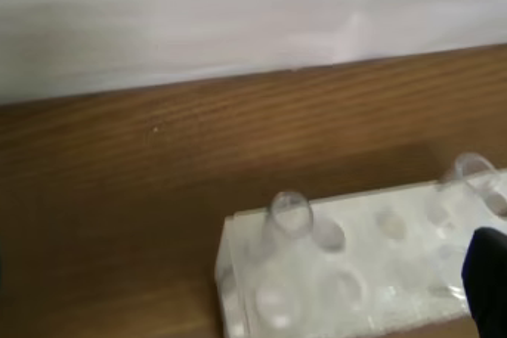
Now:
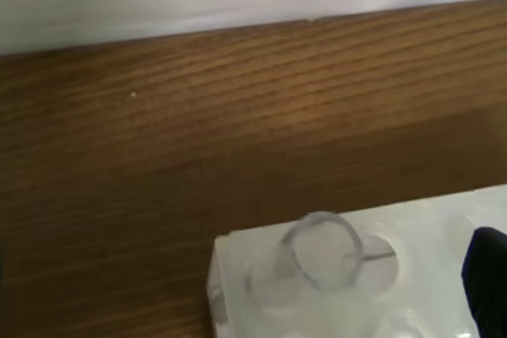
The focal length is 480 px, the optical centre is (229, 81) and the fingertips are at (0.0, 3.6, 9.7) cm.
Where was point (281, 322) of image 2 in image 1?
[266, 269]
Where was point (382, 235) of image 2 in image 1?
[334, 218]
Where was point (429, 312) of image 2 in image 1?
[366, 271]
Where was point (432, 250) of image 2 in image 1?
[368, 230]
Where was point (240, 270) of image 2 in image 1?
[240, 240]
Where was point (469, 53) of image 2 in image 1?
[419, 96]
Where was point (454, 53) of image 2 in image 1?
[407, 96]
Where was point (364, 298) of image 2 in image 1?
[321, 257]
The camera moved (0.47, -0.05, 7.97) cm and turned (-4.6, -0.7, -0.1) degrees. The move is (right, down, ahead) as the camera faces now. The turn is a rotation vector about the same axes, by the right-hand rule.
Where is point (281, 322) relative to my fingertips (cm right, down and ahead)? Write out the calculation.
Match in image 1: (266, 269)
Lens distortion: small
Without the rotation = (266, 269) rotated by (4.6, 0.7, 0.1) degrees = (271, 226)
Disparity in y = 226 - 322 = -96 px
Pixels from centre = 226 - 81 = 145 px
Depth = (focal length * move down - pixels from centre * move ahead) / disparity = (480 * (-0.05) - 145 * 7.97) / (-96) = (-24 - 1155.65) / (-96) = -1179.65 / (-96) = 12.3 cm
Right of the camera = (x - centre x) * depth / focal length = (281 - 229) * 12.3 / 480 = 1.3 cm
Down from the camera = (y - centre y) * depth / focal length = (322 - 81) * 12.3 / 480 = 6.2 cm
From the fingertips = (right, down, depth) - fingertips = (1.3, 6.2, 12.3) - (0.0, 3.6, 9.7) = (1.3, 2.6, 2.6) cm
Is that point where the fingertips would close? no
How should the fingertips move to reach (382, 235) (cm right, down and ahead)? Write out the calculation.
Match in image 1: (334, 218)
Lens distortion: small
Without the rotation = (334, 218) rotated by (4.6, 0.7, 0.1) degrees = (338, 178)
Disparity in y = 178 - 235 = -57 px
Pixels from centre = 178 - 81 = 97 px
Depth = (focal length * move down - pixels from centre * move ahead) / disparity = (480 * (-0.05) - 97 * 7.97) / (-57) = (-24 - 773.09) / (-57) = -797.09 / (-57) = 14.0 cm
Right of the camera = (x - centre x) * depth / focal length = (382 - 229) * 14.0 / 480 = 4.5 cm
Down from the camera = (y - centre y) * depth / focal length = (235 - 81) * 14.0 / 480 = 4.5 cm
From the fingertips = (right, down, depth) - fingertips = (4.5, 4.5, 14.0) - (0.0, 3.6, 9.7) = (4.5, 0.9, 4.3) cm
Is that point where the fingertips would close? no
